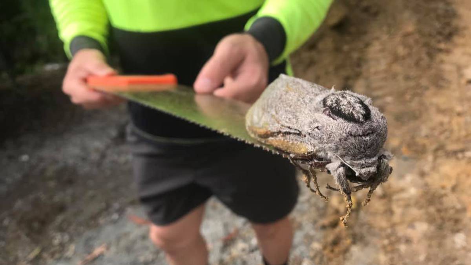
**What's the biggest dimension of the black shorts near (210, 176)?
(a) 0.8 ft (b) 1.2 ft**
b

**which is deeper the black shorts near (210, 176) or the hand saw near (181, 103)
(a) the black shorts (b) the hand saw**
a

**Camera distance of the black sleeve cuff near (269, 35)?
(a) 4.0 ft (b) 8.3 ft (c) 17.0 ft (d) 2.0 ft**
a

